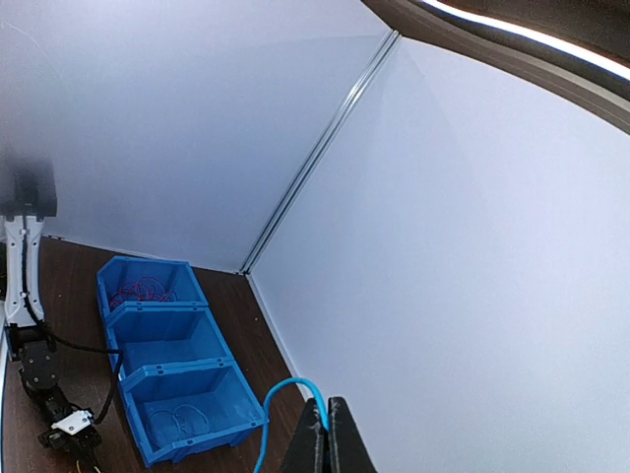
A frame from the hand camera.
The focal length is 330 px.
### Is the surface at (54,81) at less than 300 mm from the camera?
no

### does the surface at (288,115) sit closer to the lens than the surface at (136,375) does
no

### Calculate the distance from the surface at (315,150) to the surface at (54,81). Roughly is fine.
I get 770 mm.

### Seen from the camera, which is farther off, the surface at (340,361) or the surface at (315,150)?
The surface at (315,150) sits farther back.

